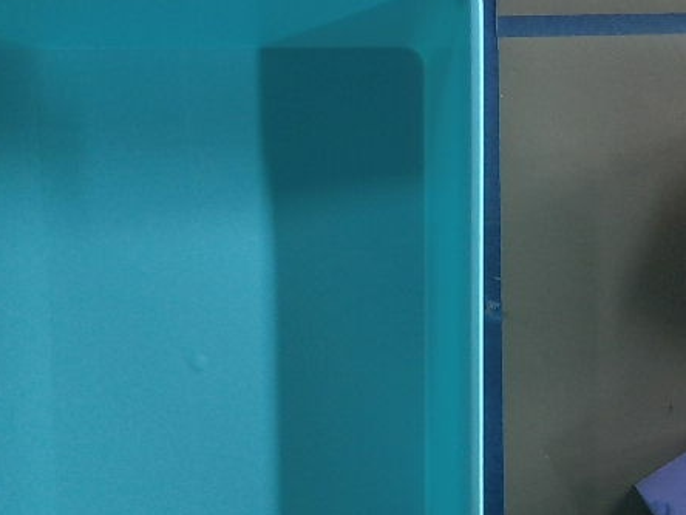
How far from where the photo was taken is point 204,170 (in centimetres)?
34.4

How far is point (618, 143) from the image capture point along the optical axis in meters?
0.339

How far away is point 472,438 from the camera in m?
0.256

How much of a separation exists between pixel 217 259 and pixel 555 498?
20.5 centimetres

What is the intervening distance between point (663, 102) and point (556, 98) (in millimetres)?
52

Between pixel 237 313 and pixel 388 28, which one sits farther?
pixel 237 313

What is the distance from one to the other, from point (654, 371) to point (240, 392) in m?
0.204

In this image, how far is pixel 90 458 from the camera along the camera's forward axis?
36.1 cm

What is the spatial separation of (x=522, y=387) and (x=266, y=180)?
161 mm

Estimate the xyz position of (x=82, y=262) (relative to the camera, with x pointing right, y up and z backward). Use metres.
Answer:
(-0.124, -0.002, -0.351)

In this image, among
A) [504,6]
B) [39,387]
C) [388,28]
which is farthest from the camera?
[39,387]

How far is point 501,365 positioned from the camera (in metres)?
0.352

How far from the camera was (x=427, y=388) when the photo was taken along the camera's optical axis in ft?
1.159

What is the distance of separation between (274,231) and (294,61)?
81 mm

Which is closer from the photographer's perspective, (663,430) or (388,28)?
(388,28)

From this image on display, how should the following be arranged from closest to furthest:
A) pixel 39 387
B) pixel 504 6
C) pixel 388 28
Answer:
pixel 388 28
pixel 504 6
pixel 39 387

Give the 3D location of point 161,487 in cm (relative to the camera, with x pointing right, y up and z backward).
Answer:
(-8.9, -11.3, -36.2)

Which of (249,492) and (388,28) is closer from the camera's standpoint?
(388,28)

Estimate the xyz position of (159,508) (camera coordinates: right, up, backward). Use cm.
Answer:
(-9.0, -12.3, -36.3)

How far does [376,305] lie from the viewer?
350mm

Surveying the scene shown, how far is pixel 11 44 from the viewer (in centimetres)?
33.3

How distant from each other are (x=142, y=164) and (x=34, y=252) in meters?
0.067

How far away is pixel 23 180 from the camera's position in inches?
13.66
